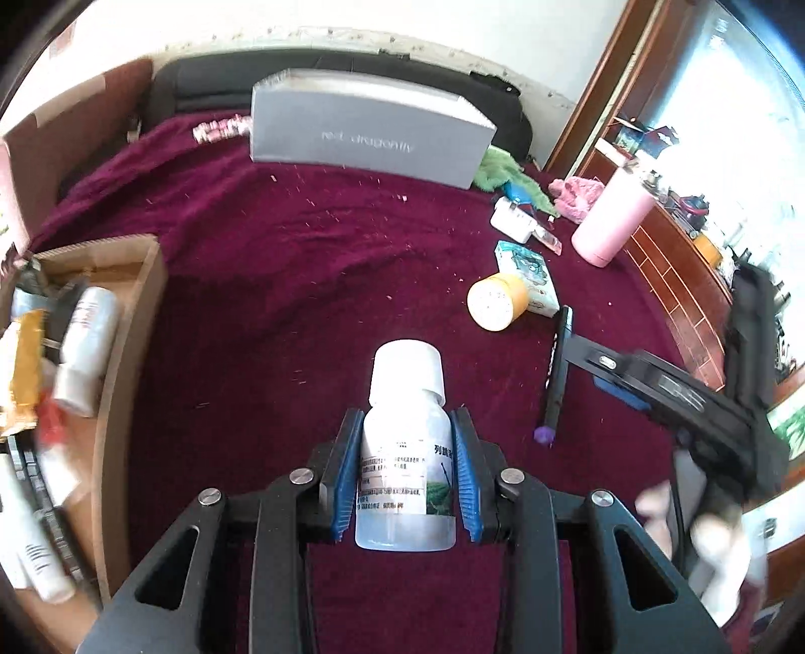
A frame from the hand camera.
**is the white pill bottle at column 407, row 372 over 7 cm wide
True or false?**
false

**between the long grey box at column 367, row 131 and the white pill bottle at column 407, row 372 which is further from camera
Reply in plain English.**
I think the long grey box.

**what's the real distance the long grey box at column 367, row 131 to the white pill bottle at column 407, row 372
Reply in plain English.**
I get 30.4 cm.

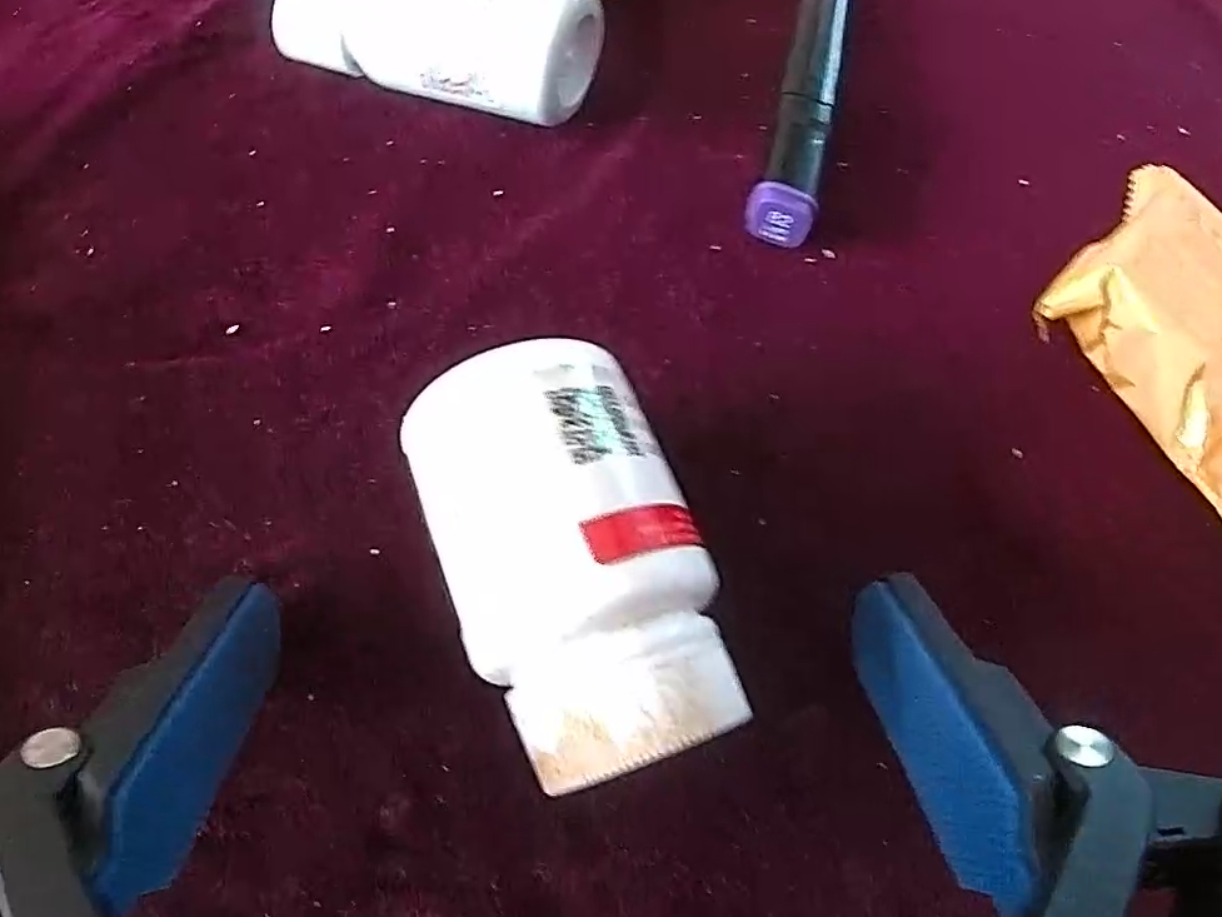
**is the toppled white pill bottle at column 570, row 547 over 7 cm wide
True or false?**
false

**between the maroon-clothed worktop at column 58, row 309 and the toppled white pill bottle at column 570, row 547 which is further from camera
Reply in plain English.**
I think the maroon-clothed worktop.

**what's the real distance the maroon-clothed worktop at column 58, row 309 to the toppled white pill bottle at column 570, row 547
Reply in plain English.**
I get 13.5 cm.

